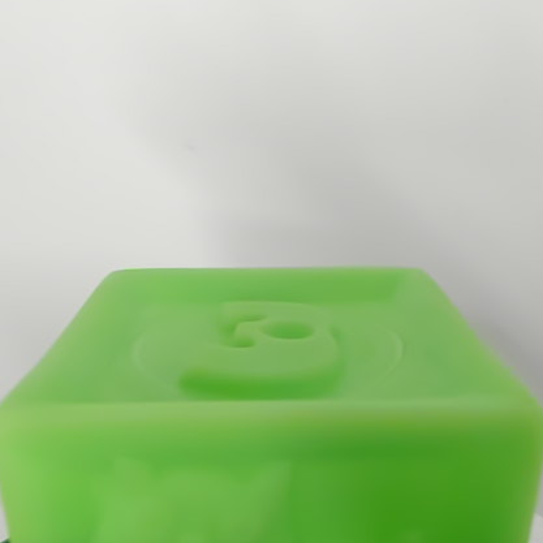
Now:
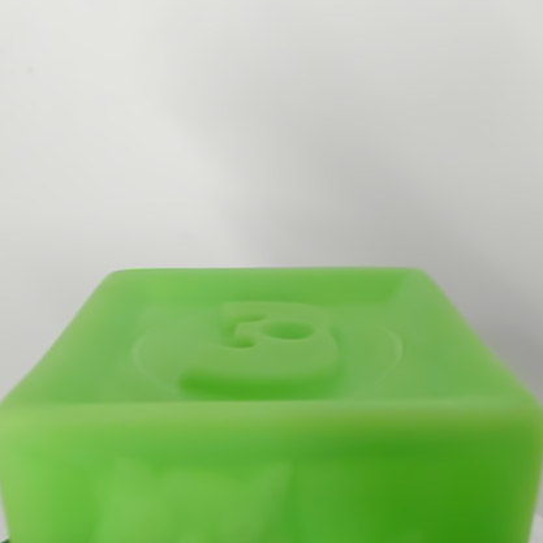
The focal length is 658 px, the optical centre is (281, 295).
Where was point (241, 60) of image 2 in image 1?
out of view
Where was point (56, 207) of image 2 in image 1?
[33, 107]
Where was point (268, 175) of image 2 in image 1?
[295, 70]
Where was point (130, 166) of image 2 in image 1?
[125, 55]
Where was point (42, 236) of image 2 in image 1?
[15, 143]
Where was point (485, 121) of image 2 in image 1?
out of view
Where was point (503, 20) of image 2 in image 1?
out of view
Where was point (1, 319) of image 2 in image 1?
out of view
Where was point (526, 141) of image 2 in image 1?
out of view
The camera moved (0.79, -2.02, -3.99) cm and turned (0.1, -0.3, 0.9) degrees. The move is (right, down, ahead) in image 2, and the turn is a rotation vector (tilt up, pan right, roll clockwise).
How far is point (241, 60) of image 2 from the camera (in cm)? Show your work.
In image 1: out of view, so can't triangulate
Depth ~ 20.8 cm
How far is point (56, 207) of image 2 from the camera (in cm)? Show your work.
In image 1: (33, 107)
Lens distortion: small
Corrected for the turn = (33, 107) rotated by (-0.1, 0.3, -0.9) degrees = (34, 112)
Parallax in y = 112 - 207 = -95 px
Pixels from centre = 112 - 295 = -183 px
Depth = (focal length * move down - pixels from centre * move ahead) / parallax = (658 * (-2.02) - (-183) * (-3.99)) / (-95) = (-1329.16 - 730.17) / (-95) = -2059.33 / (-95) = 21.7 cm
